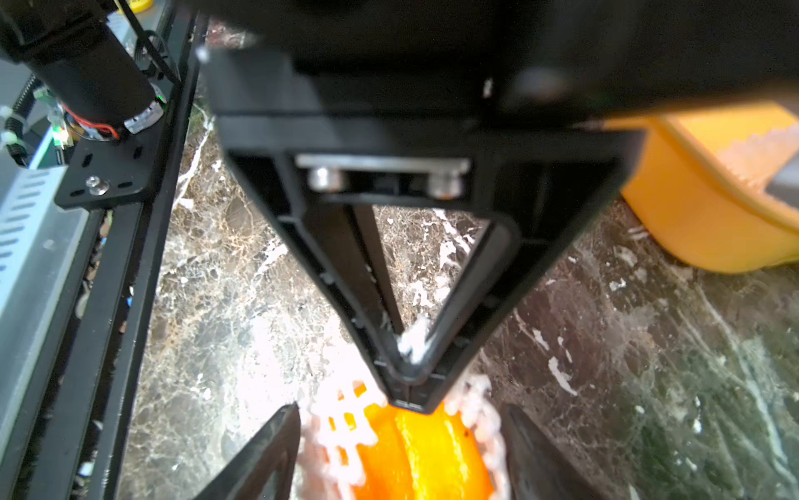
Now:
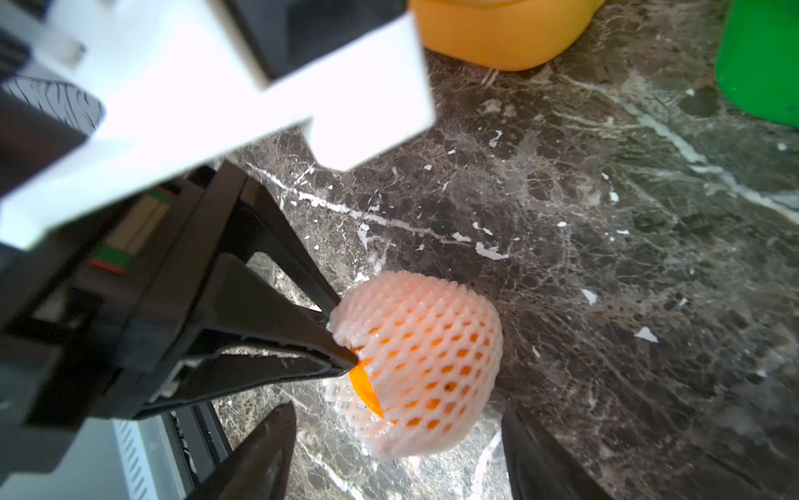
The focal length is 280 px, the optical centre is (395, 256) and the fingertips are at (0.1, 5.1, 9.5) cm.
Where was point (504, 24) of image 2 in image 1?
[703, 212]
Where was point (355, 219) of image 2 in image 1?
[446, 232]
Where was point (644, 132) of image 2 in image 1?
[747, 395]
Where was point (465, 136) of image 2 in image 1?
[591, 257]
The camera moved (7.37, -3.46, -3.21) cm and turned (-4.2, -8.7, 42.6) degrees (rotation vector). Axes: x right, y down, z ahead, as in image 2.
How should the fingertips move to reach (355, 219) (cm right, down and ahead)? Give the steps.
In image 1: (446, 232)
Lens distortion: small
Corrected for the turn = (446, 232) rotated by (4.2, 8.7, -42.6) degrees = (449, 167)
Disparity in x = 449 - 355 = 94 px
Pixels from centre = 449 - 395 = 54 px
Depth = (focal length * move right - pixels from centre * move ahead) / disparity = (280 * 7.37 - 54 * (-3.21)) / 94 = (2063.6 - (-173.34)) / 94 = 2236.94 / 94 = 23.8 cm
Right of the camera = (x - centre x) * depth / focal length = (355 - 395) * 23.8 / 280 = -3.4 cm
Down from the camera = (y - centre y) * depth / focal length = (219 - 256) * 23.8 / 280 = -3.1 cm
From the fingertips = (right, down, depth) - fingertips = (-3.4, -3.1, 23.8) - (0.1, 5.1, 9.5) = (-3.5, -8.2, 14.3) cm
Between the fingers? no
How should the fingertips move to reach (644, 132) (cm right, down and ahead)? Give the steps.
In image 1: (747, 395)
Lens distortion: small
Corrected for the turn = (747, 395) rotated by (4.2, 8.7, -42.6) degrees = (879, 44)
Disparity in x = 879 - 644 = 235 px
Pixels from centre = 879 - 395 = 484 px
Depth = (focal length * move right - pixels from centre * move ahead) / disparity = (280 * 7.37 - 484 * (-3.21)) / 235 = (2063.6 - (-1553.64)) / 235 = 3617.24 / 235 = 15.4 cm
Right of the camera: about 13.7 cm
Down from the camera: about -6.4 cm
From the fingertips = (right, down, depth) - fingertips = (13.7, -6.4, 15.4) - (0.1, 5.1, 9.5) = (13.6, -11.5, 5.9) cm
Between the fingers? no
